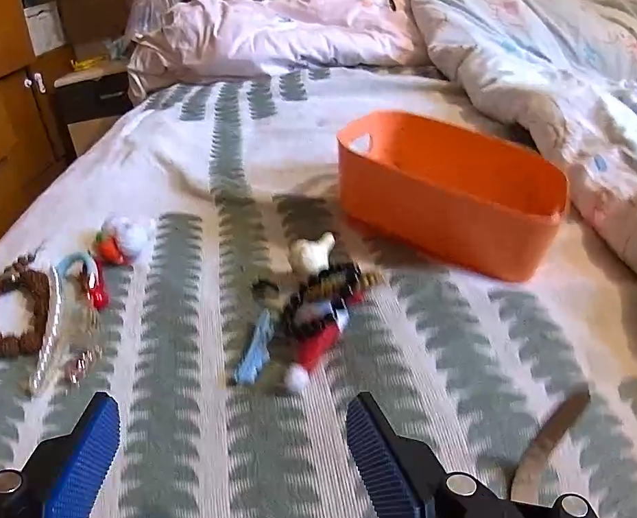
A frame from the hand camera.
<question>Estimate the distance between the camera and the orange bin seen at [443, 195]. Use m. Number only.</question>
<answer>0.295</answer>
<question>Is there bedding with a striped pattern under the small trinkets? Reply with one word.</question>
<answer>Yes</answer>
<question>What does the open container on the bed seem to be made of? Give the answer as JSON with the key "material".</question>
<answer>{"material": "plastic"}</answer>
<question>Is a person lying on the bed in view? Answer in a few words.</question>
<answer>No, nobody is visible.</answer>
